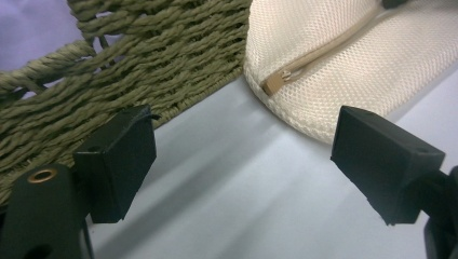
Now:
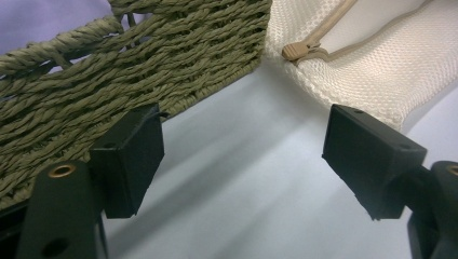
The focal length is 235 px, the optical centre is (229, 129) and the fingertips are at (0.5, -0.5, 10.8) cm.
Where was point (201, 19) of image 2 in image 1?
[176, 36]
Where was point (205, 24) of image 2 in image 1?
[181, 39]
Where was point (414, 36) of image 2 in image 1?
[395, 35]
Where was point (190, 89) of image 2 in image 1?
[172, 101]
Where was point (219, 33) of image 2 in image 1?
[197, 47]
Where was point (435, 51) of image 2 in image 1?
[416, 50]
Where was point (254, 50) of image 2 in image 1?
[235, 59]
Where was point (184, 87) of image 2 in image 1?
[165, 100]
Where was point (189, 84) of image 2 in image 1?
[170, 97]
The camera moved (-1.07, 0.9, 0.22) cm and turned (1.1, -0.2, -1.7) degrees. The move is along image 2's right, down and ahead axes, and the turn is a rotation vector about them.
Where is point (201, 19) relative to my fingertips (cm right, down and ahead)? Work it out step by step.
In image 1: (176, 36)
Lens distortion: small
Corrected for the turn = (176, 36) rotated by (-1.1, 0.2, 1.7) degrees = (180, 40)
Parallax in x = 180 - 201 = -21 px
Pixels from centre = 180 - 229 = -49 px
Depth = (focal length × move right - pixels from centre × move ahead) / parallax = (235 × (-1.07) - (-49) × 0.22) / (-21) = (-251.45 - (-10.78)) / (-21) = -240.67 / (-21) = 11.5 cm
Right of the camera = (x - centre x) × depth / focal length = (201 - 229) × 11.5 / 235 = -1.4 cm
Down from the camera = (y - centre y) × depth / focal length = (19 - 129) × 11.5 / 235 = -5.4 cm
Offset = (right, down, depth) - fingertips = (-1.4, -5.4, 11.5) - (0.5, -0.5, 10.8) = (-1.9, -4.9, 0.7) cm
Would closing now pinch that exact spot? no
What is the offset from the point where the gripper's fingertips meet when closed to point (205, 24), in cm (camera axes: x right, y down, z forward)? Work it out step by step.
In image 1: (181, 39)
Lens distortion: small
Corrected for the turn = (181, 39) rotated by (-1.1, 0.2, 1.7) degrees = (185, 43)
Parallax in x = 185 - 205 = -20 px
Pixels from centre = 185 - 229 = -44 px
Depth = (focal length × move right - pixels from centre × move ahead) / parallax = (235 × (-1.07) - (-44) × 0.22) / (-20) = (-251.45 - (-9.68)) / (-20) = -241.77 / (-20) = 12.1 cm
Right of the camera = (x - centre x) × depth / focal length = (205 - 229) × 12.1 / 235 = -1.2 cm
Down from the camera = (y - centre y) × depth / focal length = (24 - 129) × 12.1 / 235 = -5.4 cm
Offset = (right, down, depth) - fingertips = (-1.2, -5.4, 12.1) - (0.5, -0.5, 10.8) = (-1.7, -4.9, 1.3) cm
Would closing now pinch that exact spot? no
